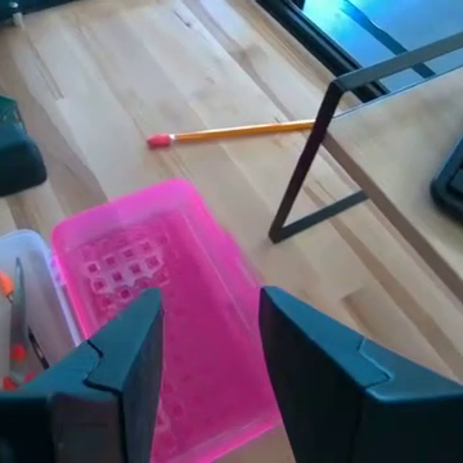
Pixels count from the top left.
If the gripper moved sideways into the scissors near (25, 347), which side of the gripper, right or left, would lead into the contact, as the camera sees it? left
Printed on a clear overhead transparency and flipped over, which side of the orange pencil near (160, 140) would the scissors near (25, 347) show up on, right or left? right
